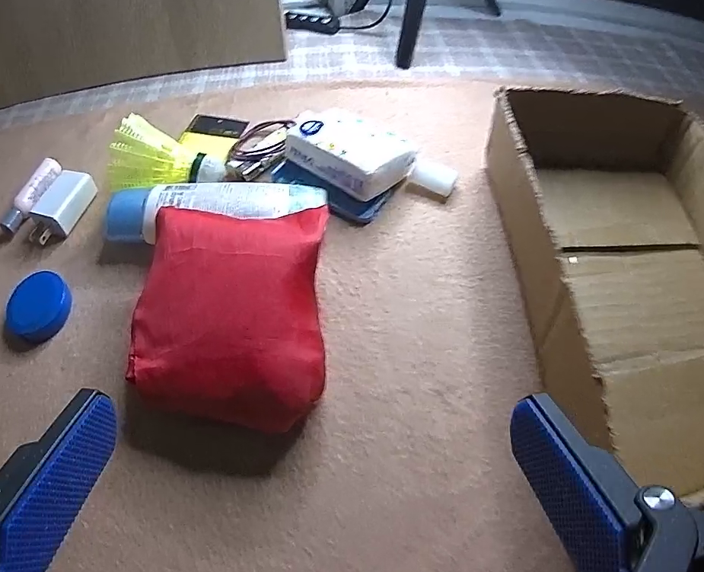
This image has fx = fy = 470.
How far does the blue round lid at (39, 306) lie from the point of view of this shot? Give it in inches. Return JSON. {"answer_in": 10.0}
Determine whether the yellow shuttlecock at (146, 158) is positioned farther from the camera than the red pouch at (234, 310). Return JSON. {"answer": true}
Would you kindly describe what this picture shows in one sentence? Two blue-padded gripper fingers reach over a tan surface holding a red fabric pouch, a yellow shuttlecock, a white packet, a blue round lid and other small items, with an open brown box on the right.
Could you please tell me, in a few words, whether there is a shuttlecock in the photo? Yes, a yellow one.
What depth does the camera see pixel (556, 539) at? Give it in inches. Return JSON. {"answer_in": 7.5}
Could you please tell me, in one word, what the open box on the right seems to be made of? Cardboard
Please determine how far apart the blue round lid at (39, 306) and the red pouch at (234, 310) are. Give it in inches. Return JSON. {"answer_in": 5.8}
